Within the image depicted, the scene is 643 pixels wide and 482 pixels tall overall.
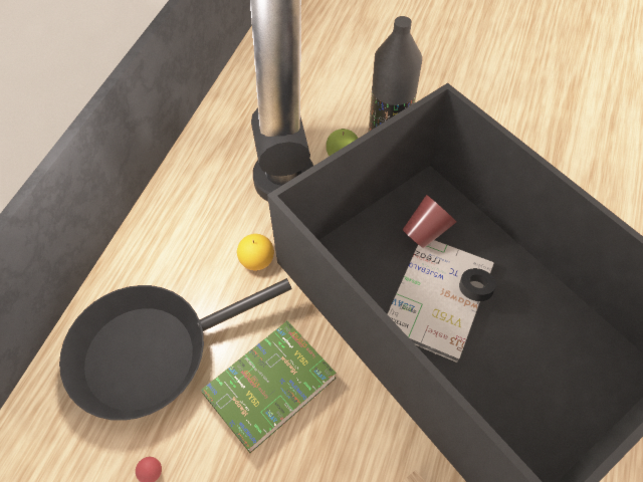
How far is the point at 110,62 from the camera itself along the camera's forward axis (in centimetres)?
258.1

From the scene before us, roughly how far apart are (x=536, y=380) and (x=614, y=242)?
262 mm

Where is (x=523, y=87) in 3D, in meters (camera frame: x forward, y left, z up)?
(1.373, -0.466, 0.353)

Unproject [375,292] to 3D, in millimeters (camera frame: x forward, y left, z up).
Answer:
(1099, -99, -95)

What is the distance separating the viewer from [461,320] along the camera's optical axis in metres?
1.048

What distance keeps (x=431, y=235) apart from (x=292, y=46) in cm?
41.4

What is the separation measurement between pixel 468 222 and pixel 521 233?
105 millimetres

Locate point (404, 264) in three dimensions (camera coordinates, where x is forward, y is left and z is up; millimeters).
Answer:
(1129, -157, -45)

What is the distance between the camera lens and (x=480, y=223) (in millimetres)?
1176

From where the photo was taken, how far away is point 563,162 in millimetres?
1258

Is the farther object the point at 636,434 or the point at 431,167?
the point at 431,167

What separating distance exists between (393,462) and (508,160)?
54.4cm

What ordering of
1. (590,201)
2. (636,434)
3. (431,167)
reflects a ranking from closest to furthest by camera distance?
(636,434) < (590,201) < (431,167)

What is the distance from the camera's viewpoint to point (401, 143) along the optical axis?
1.099 meters

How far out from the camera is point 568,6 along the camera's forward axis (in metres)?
1.522

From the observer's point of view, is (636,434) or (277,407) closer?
(636,434)

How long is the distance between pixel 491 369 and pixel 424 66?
29.36 inches

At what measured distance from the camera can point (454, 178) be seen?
1.206 metres

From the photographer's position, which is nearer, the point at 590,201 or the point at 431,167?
the point at 590,201

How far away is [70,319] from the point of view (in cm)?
108.0

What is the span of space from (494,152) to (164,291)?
638mm

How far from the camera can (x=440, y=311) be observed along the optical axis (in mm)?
1057

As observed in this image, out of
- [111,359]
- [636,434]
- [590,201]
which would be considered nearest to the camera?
[636,434]
